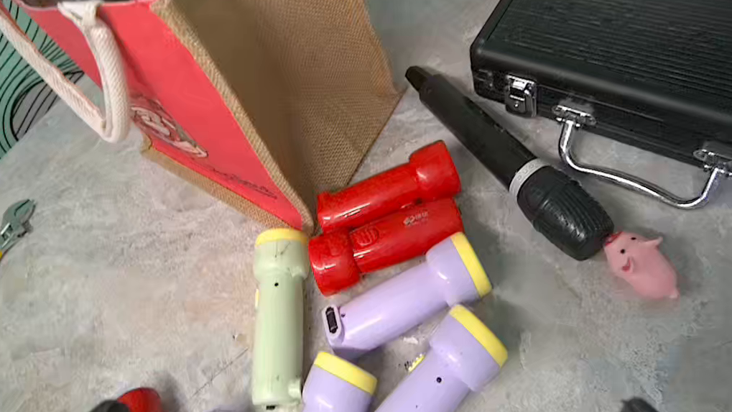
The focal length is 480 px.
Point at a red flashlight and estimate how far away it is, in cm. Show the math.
Location: (387, 241)
Edge pixels: (312, 269), (460, 219)
Size in the image = sqrt((460 - 312)^2 + (269 - 219)^2) = 156 px
True size: about 12.3 cm
Distance = focal length * true size / size in the image = 480 * 12.3 / 156 = 37.8 cm
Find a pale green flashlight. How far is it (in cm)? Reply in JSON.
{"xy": [282, 244], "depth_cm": 40.0}
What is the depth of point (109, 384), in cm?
40.7
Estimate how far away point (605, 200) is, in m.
0.379
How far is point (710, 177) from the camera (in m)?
0.362
